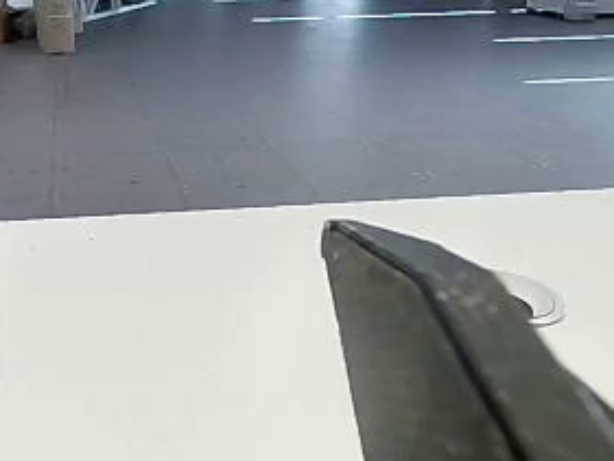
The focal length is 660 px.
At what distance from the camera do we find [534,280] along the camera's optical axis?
41.7cm

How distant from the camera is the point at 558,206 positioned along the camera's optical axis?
0.521 metres

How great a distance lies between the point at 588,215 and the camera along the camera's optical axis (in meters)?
0.508

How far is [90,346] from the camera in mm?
311

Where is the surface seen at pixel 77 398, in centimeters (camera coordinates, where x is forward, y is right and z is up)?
(27.8, -10.0, -7.4)

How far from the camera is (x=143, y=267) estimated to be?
1.262 feet

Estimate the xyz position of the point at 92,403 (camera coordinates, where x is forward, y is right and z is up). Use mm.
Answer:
(277, -92, -75)

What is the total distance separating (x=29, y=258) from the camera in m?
0.378

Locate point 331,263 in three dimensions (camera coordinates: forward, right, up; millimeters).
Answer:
(100, 3, -5)

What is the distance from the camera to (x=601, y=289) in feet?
1.355

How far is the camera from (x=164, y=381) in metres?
0.295

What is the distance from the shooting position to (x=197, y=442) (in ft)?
0.873
